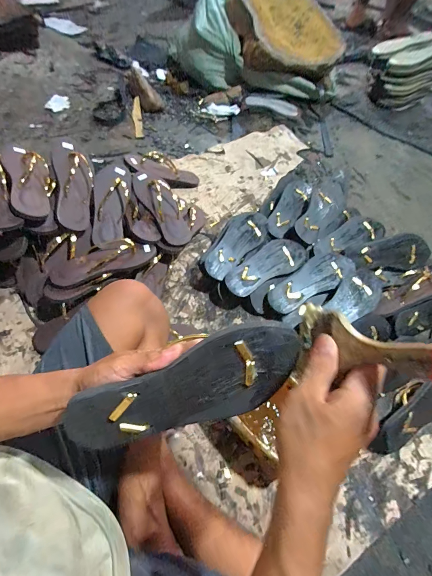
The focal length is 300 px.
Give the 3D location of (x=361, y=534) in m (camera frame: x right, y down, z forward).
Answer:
(0.253, 0.429, 0.531)

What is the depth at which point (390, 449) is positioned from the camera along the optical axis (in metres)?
0.590

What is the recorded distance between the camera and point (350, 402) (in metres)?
0.244

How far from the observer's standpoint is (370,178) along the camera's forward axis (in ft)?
3.470

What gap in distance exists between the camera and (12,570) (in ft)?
0.855

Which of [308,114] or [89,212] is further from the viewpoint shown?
[308,114]

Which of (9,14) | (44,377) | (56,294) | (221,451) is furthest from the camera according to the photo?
(9,14)

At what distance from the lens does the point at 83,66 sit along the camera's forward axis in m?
1.319

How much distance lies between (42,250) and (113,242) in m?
0.154

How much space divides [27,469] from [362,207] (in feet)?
3.443

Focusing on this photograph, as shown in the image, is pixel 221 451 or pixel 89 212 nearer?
pixel 221 451

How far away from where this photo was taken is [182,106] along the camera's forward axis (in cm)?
119.6

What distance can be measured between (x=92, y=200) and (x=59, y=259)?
16.3cm

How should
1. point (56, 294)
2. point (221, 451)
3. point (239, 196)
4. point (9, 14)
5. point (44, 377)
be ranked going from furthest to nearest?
point (9, 14)
point (239, 196)
point (56, 294)
point (221, 451)
point (44, 377)

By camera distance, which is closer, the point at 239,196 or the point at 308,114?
the point at 239,196

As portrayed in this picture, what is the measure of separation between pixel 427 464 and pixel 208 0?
1.645m

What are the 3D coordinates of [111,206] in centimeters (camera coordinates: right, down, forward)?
(-25.9, -20.2, 75.4)

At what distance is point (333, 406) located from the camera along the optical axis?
24.6 cm

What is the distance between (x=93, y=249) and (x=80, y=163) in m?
0.199

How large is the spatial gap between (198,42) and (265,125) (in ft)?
1.618

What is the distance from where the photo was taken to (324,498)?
0.221 meters

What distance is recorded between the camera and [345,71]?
1.468 m

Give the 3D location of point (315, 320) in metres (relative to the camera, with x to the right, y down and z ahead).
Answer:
(0.103, 0.034, 0.317)
